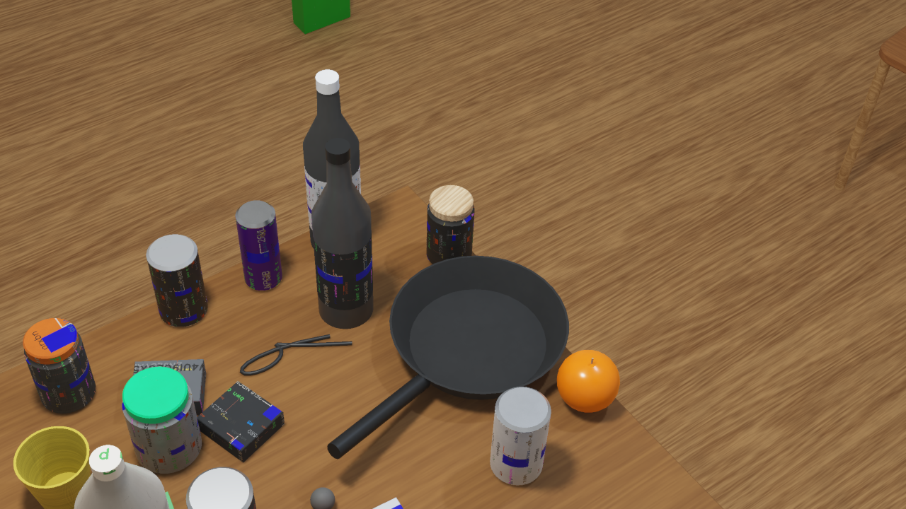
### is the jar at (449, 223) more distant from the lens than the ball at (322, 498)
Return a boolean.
true

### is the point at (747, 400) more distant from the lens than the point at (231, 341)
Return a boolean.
true

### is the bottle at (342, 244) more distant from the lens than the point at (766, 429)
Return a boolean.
false

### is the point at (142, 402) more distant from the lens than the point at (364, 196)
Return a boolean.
false

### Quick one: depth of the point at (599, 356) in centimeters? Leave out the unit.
153

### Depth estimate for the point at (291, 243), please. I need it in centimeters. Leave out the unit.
174

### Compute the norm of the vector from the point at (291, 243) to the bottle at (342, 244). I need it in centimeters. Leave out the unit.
25

